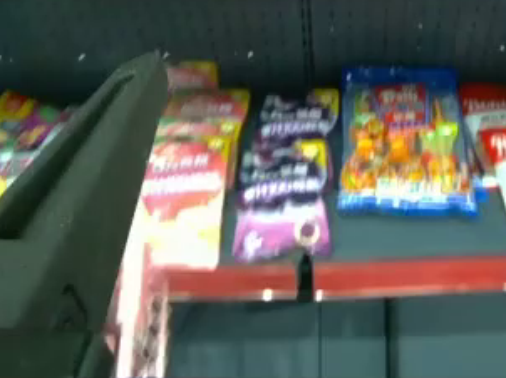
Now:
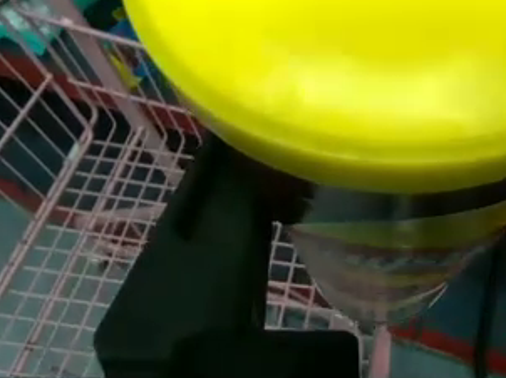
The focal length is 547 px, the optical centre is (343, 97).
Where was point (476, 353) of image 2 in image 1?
out of view
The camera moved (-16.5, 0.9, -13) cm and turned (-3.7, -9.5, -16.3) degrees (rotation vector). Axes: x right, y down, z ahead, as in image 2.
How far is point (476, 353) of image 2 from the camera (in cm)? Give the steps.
Match in image 1: out of view, so can't triangulate
Estimated depth ≈ 98.9 cm
